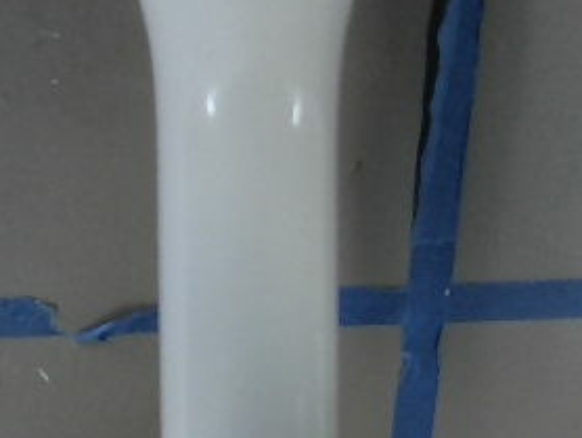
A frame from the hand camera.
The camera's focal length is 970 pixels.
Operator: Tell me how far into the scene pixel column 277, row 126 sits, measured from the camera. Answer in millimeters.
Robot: 118 millimeters
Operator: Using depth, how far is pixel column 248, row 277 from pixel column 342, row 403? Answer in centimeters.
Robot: 11.9 centimeters
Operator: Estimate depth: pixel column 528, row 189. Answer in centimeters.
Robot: 21.6 centimeters
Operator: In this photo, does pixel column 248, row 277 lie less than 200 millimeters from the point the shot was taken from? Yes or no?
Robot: yes
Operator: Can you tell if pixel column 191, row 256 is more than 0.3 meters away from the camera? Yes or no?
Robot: no
